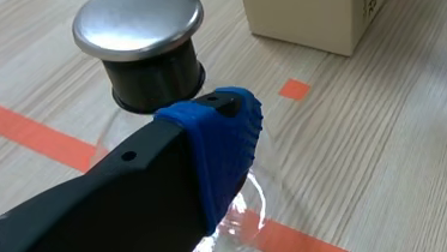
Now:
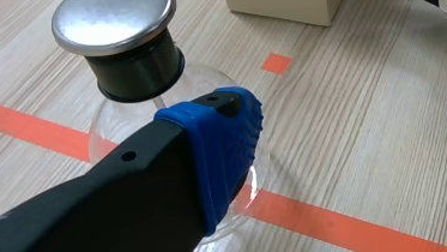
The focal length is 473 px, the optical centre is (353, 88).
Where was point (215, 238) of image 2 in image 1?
out of view
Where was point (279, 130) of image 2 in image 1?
[293, 158]
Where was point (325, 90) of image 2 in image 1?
[343, 121]
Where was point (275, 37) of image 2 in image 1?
[295, 63]
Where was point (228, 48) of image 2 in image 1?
[246, 71]
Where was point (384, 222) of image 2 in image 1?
out of view
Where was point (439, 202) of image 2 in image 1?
out of view
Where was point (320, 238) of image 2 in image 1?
out of view
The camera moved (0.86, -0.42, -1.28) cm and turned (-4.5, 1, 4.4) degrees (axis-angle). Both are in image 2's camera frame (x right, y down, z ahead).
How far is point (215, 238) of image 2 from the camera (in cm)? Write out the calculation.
In image 1: out of view, so can't triangulate
Estimated depth ≈ 28.7 cm
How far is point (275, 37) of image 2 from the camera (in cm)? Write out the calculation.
In image 1: (295, 63)
Lens distortion: small
Without the rotation = (295, 63) rotated by (4.5, -1, -4.4) degrees = (283, 30)
Shift in x = 283 − 275 = 8 px, too small to triangulate
Estimated depth ≈ 39.9 cm
